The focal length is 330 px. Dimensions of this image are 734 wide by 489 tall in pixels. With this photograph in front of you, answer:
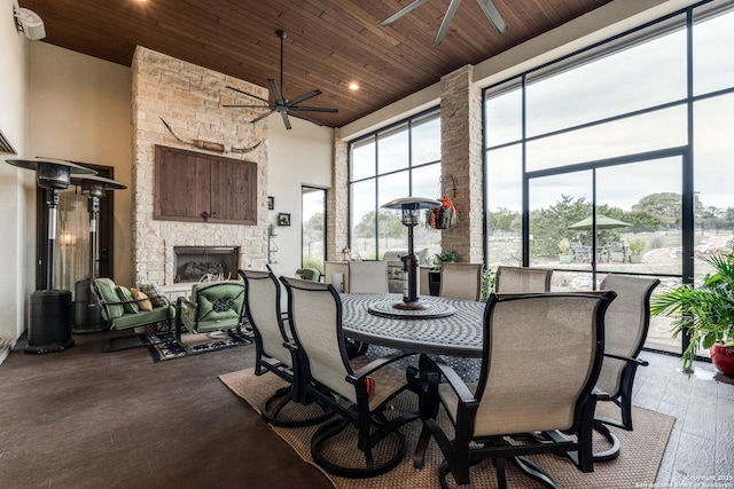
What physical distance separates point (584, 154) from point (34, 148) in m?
7.53

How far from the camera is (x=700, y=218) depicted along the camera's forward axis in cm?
353

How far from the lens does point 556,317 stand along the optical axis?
1.27 m

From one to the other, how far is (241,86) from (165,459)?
226 inches

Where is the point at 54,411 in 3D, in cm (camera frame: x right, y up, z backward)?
(-222, -119, -238)

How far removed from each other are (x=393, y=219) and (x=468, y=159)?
90.5 inches

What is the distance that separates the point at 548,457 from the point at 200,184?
563cm

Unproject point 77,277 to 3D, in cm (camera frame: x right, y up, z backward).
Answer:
(-433, -50, -501)

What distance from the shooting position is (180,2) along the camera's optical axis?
12.8 feet

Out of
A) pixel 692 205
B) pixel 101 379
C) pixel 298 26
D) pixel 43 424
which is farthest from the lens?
pixel 298 26

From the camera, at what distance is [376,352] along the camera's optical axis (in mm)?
3441

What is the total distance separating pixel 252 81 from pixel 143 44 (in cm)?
165

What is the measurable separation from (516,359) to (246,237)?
5449 millimetres

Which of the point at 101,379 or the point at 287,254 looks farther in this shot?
the point at 287,254

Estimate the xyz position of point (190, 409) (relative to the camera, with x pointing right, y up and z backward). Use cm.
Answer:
(-128, -120, -243)

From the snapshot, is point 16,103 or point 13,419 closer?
point 13,419

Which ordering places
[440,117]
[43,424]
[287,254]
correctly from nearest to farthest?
[43,424]
[440,117]
[287,254]

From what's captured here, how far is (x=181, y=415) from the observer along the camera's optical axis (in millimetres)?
2346

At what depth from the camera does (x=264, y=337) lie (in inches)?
95.3

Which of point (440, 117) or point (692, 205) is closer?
point (692, 205)

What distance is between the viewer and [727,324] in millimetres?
2783

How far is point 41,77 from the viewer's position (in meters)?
4.71

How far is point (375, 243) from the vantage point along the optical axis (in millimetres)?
7469
